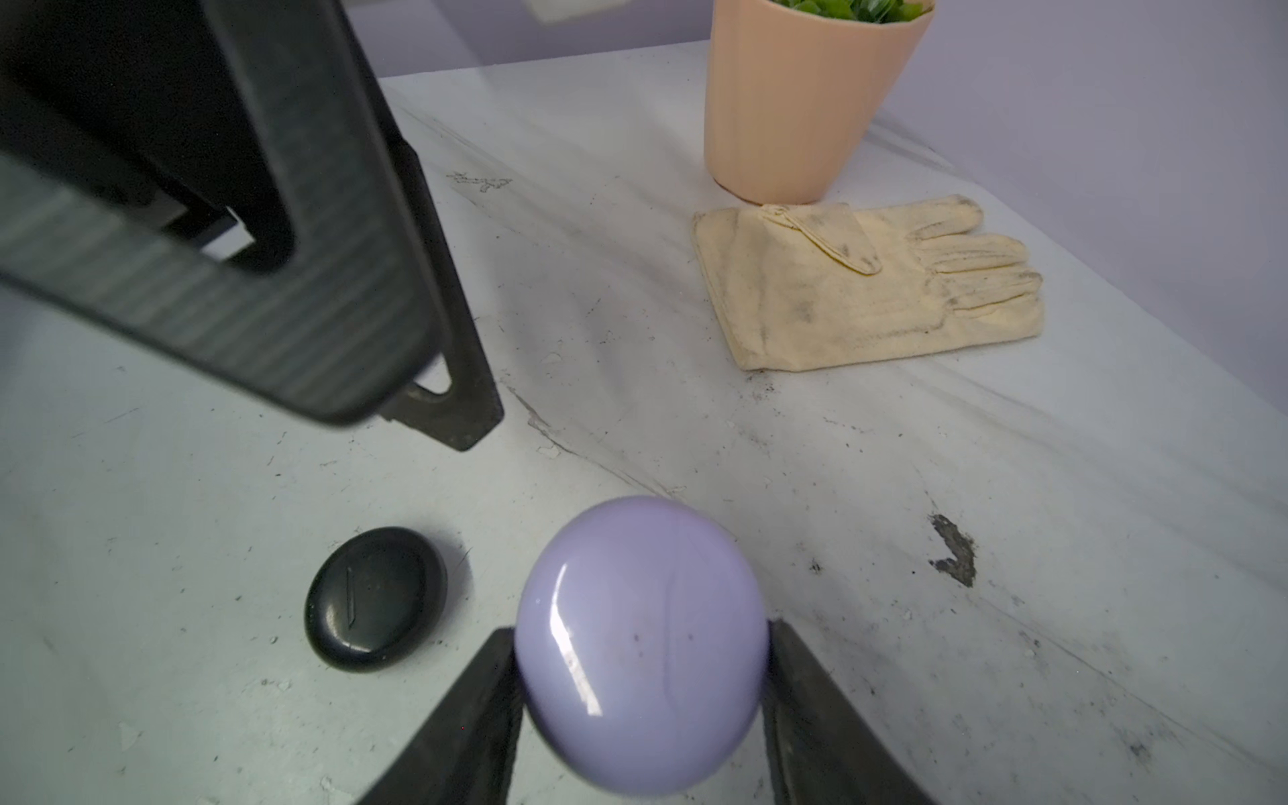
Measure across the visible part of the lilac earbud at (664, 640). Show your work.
Actual span ≈ 4.6 cm
Edge pixels: (521, 675), (765, 616)
Span in the image = √((765 - 521)² + (675 - 616)²) = 251 px
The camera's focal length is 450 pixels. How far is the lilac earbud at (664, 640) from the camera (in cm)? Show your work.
Depth = focal length · actual span / span in the image = 450 · 4.6 / 251 = 8.2 cm
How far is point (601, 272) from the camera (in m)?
0.302
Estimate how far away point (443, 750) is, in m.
0.062
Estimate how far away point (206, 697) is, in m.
0.164
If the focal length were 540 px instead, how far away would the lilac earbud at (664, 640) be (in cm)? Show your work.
Depth = focal length · actual span / span in the image = 540 · 4.6 / 251 = 9.9 cm
